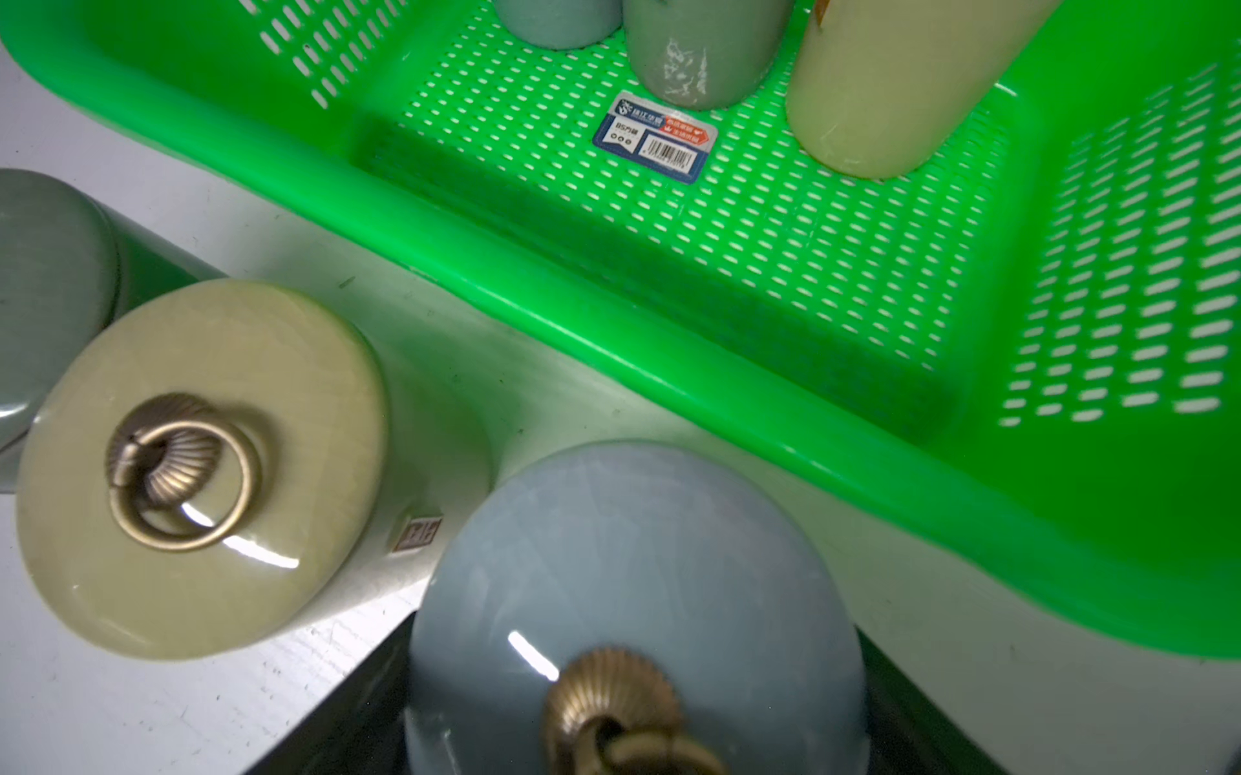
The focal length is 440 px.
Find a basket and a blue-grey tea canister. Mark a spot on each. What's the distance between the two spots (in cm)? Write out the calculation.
Basket: pixel (958, 337), depth ≈ 18.9 cm
Blue-grey tea canister: pixel (579, 650), depth ≈ 6.5 cm
Difference across the image ≈ 16.3 cm
Depth difference = 18.9 − 6.5 = 12.4 cm
Total distance = √(difference across the image² + depth difference²) = √(16.3² + 12.4²) = 20.5 cm
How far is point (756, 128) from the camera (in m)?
0.217
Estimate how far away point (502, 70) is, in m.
0.226
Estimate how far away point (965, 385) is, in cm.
18.3
